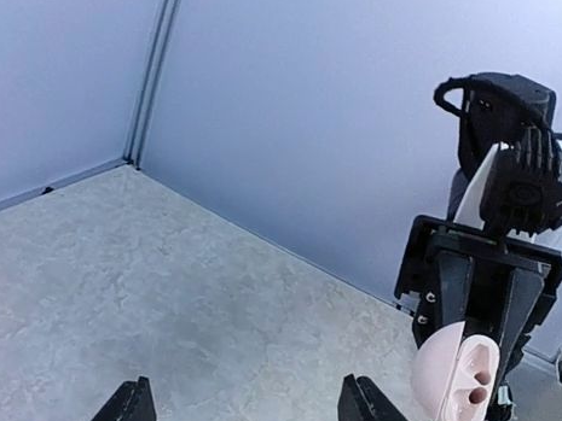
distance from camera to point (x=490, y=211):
19.4 centimeters.
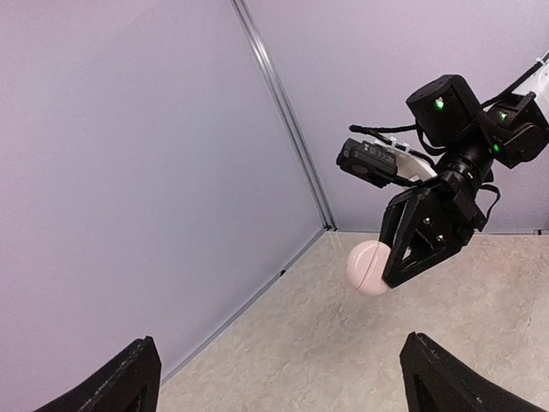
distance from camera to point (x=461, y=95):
25.5 centimeters.
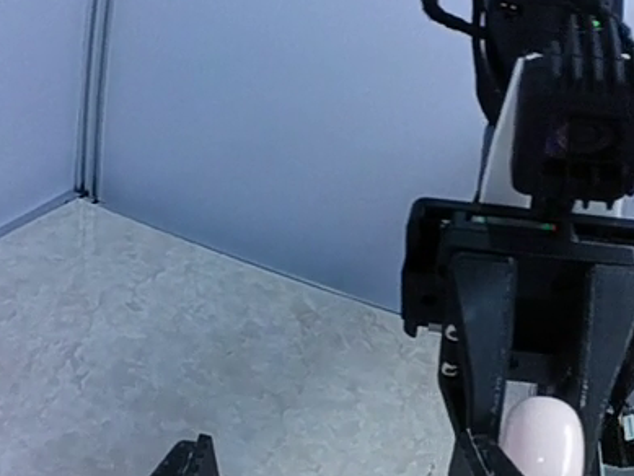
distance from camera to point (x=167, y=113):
83.1 centimeters.
